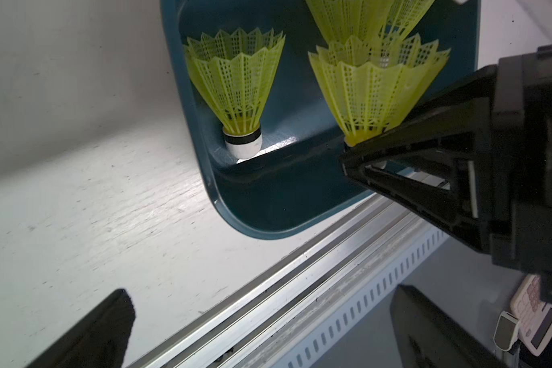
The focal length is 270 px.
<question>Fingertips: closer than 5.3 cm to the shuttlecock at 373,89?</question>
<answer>No.</answer>
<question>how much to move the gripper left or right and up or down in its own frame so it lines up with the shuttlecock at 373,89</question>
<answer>5.6 cm right, 5.0 cm up.</answer>
